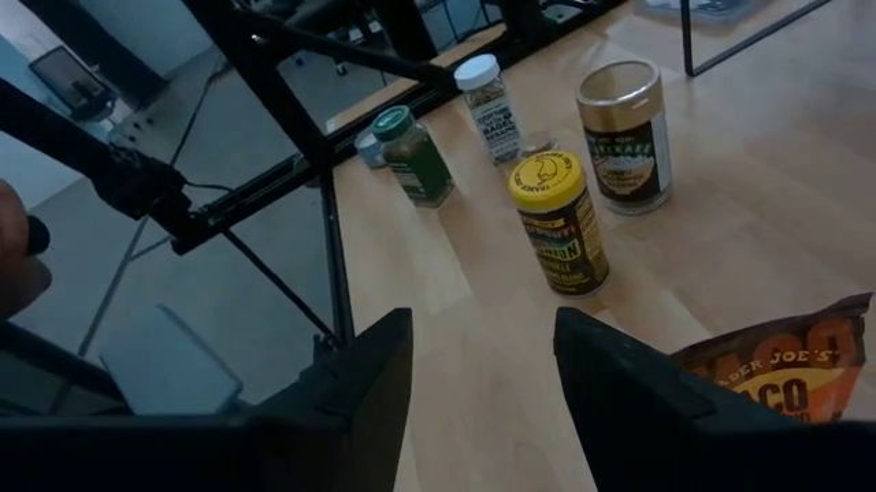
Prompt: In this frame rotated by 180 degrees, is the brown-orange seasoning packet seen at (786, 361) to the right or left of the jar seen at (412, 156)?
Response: Left.

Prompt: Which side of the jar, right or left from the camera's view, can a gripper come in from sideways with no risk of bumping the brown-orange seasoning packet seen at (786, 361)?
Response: Left.

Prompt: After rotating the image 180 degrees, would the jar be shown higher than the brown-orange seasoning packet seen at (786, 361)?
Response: No.

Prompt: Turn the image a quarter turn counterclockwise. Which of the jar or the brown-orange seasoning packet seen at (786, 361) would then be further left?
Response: The jar.

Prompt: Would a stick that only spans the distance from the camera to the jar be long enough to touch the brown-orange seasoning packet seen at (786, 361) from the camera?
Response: Yes.

